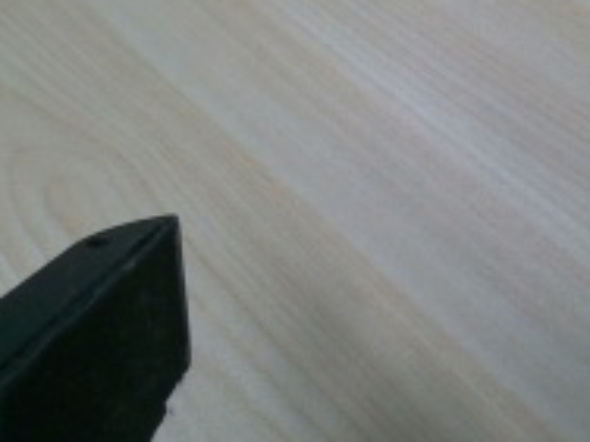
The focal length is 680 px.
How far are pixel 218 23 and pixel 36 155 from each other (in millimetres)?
53

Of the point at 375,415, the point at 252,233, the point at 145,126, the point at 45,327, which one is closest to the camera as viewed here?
the point at 45,327

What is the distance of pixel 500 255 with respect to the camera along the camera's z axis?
130 millimetres

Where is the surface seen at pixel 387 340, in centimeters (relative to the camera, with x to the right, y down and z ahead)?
(1.8, 2.3, 12.9)

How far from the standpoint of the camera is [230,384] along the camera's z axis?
0.443 ft

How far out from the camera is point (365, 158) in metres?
0.149

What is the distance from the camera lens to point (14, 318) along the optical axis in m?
0.072

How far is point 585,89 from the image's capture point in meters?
0.141

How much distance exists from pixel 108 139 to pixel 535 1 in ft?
0.350

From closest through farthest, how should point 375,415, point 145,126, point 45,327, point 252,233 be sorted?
point 45,327, point 375,415, point 252,233, point 145,126

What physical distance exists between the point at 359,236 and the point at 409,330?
23mm

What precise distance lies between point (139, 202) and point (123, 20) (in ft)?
0.186

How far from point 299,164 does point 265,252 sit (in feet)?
0.070

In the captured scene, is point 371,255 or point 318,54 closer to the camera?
point 371,255

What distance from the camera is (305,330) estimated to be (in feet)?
0.444

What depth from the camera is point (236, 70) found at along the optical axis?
0.170m

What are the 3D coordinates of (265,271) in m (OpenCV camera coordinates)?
(-0.005, 0.010, 0.144)

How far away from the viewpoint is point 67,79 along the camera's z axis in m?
0.183

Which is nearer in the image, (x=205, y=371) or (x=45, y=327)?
(x=45, y=327)

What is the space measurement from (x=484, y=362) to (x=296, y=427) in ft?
0.119

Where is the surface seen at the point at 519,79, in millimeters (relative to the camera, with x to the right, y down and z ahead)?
(50, -32, 147)

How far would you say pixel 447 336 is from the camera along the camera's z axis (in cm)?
12.6

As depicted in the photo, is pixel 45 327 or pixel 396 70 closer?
pixel 45 327
